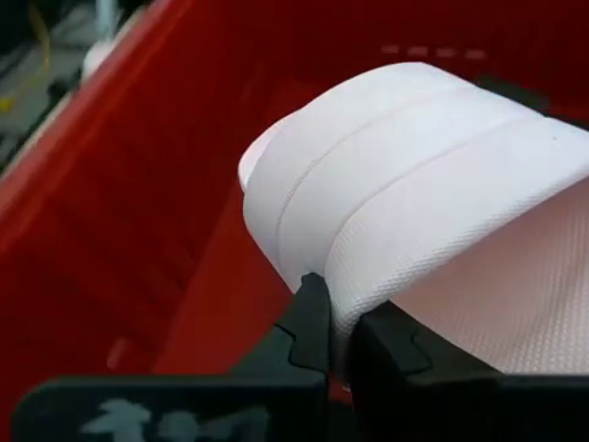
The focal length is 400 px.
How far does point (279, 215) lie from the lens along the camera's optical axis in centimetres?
12.2

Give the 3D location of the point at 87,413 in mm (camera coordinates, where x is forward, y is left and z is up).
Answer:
(35, 19, -17)

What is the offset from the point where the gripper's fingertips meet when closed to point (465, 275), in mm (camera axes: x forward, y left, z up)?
(34, -51, -1)

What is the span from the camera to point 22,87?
2106 mm

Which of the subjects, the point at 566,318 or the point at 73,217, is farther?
the point at 73,217

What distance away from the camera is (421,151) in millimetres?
102

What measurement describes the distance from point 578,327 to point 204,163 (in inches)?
13.46

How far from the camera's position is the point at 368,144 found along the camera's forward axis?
111mm

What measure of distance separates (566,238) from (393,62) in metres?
0.385

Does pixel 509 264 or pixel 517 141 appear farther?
pixel 509 264

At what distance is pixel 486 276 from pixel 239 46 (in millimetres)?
381

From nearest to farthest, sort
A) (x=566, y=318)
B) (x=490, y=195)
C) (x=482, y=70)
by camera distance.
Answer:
(x=490, y=195) → (x=566, y=318) → (x=482, y=70)

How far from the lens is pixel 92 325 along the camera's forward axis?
0.284 metres

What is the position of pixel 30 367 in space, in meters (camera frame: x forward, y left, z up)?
(0.237, 0.161, -0.089)

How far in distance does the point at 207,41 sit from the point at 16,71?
2.464 meters

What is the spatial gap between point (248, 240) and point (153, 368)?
15.3 centimetres

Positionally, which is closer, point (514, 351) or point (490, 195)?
point (490, 195)

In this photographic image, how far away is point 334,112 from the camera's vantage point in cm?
12.3

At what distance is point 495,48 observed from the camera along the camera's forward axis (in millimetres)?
425

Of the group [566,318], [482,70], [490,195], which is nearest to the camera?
[490,195]

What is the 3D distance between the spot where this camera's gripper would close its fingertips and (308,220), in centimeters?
2.0

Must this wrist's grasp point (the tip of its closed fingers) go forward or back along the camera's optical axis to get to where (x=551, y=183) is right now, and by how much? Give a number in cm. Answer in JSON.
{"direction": "back", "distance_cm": 2.2}

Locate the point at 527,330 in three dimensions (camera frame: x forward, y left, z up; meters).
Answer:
(0.135, -0.080, -0.038)

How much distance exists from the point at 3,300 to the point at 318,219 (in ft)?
0.660

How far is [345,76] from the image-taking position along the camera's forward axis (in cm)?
49.7

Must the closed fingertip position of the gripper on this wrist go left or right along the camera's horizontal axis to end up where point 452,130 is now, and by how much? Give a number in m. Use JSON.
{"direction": "right", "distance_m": 0.031}

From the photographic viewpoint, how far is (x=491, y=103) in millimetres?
109
